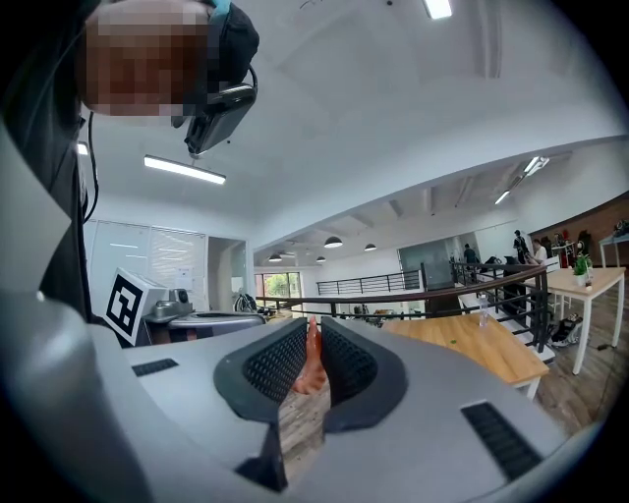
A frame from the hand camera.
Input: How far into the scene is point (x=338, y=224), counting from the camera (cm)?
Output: 534.4 cm
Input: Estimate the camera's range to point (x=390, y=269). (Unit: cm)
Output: 569.9 cm
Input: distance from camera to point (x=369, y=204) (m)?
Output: 1.598 m
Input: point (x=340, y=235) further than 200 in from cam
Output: yes
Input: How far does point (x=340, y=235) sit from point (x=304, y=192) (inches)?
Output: 162.4 in
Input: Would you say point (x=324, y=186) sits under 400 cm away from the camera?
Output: yes
